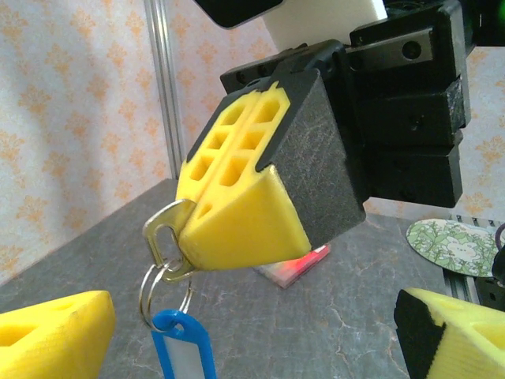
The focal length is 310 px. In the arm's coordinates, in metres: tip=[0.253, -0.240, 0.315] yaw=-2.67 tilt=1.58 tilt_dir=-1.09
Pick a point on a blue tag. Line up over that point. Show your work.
Blue tag: at (183, 347)
Going straight down, the gripper lands: below the picture
Gap right in the picture ≈ -0.024 m
Gap up in the picture ≈ 0.001 m
Picture right, in the arm's axes = (cos(yaw), sin(yaw)) = (cos(-2.67), sin(-2.67)) = (-0.891, -0.454)
Picture up, in the arm's axes = (-sin(yaw), cos(yaw)) = (0.454, -0.891)
Move = gap right · picture right + gap up · picture up = -0.024 · (-0.891, -0.454) + 0.001 · (0.454, -0.891) = (0.022, 0.010) m
Goal = tip + move = (0.253, -0.240) + (0.022, 0.010) = (0.275, -0.230) m
Distance to move = √(0.022² + 0.010²) = 0.024 m
Lined up before the move (within 0.02 m)? 0.024 ≥ 0.02, so no
